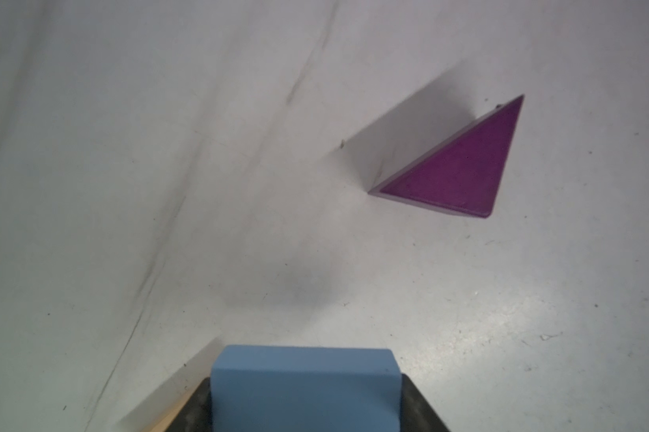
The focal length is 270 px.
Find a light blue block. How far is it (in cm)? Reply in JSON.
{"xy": [298, 401], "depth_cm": 7.7}
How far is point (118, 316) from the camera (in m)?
0.133
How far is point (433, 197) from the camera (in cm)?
9.3
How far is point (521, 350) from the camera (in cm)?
12.7
